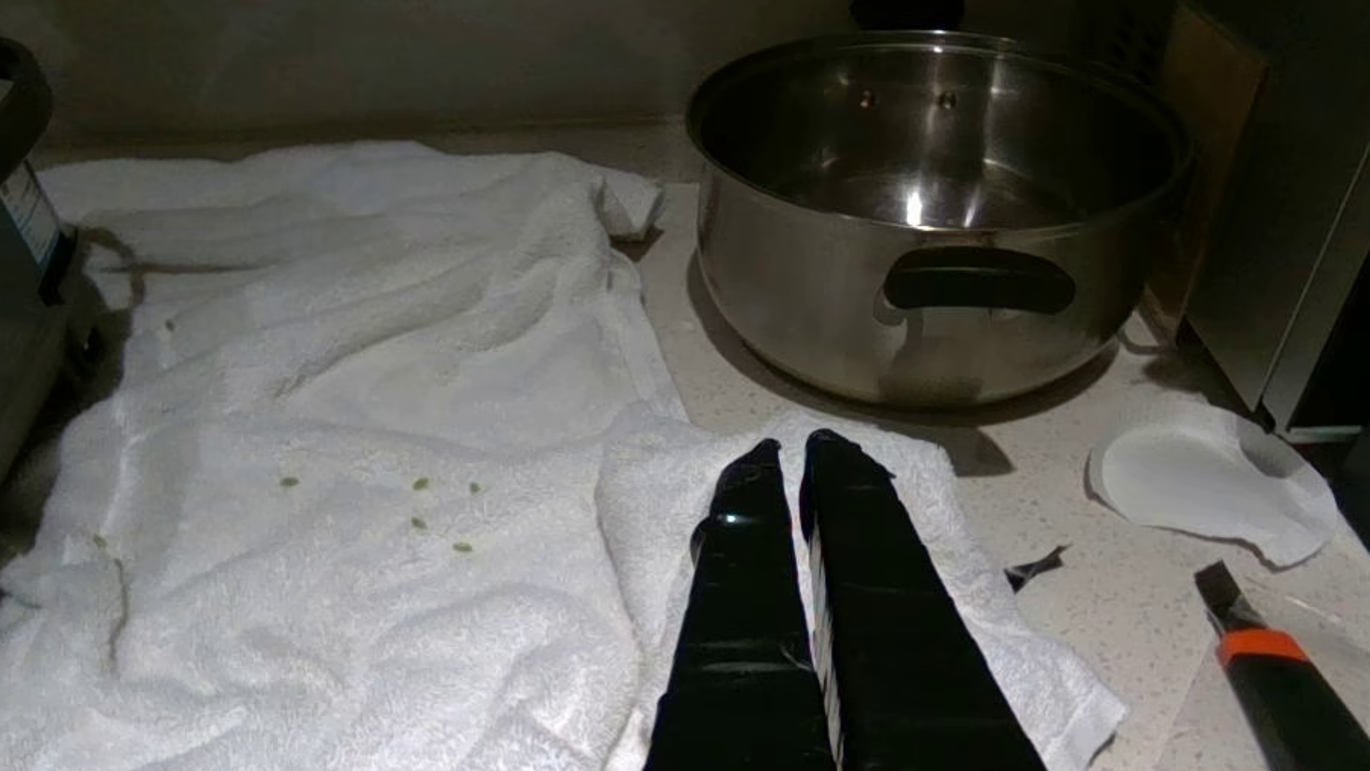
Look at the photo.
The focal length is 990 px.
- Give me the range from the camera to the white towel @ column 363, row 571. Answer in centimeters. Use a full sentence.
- The distance between the lens and the white towel @ column 363, row 571 is 42 centimeters.
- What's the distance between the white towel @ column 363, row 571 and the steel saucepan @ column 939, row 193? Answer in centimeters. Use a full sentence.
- The segment joining the white towel @ column 363, row 571 and the steel saucepan @ column 939, row 193 has a length of 40 centimeters.
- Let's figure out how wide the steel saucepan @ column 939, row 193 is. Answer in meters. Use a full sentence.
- The span of the steel saucepan @ column 939, row 193 from edge to edge is 0.22 meters.
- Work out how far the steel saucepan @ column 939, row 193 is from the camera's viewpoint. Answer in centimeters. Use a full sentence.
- From the viewpoint of this photo, the steel saucepan @ column 939, row 193 is 60 centimeters away.
